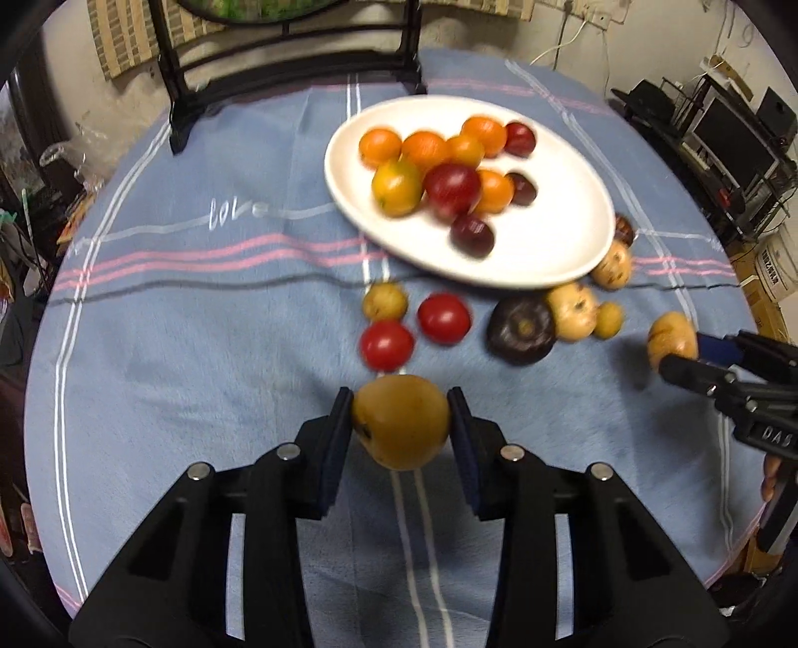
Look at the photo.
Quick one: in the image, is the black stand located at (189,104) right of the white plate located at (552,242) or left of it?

Left.

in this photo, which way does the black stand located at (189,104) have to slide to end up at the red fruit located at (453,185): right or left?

Right.

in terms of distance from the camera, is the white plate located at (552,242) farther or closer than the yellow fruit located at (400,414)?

Farther.

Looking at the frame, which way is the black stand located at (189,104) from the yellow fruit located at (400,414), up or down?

Up.

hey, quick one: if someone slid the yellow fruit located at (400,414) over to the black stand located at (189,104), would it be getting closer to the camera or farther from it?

Farther.

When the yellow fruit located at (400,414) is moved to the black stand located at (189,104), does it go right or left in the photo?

Left.

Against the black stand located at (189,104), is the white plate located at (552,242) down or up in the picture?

Down.

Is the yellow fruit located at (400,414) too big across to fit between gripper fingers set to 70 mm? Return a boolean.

False

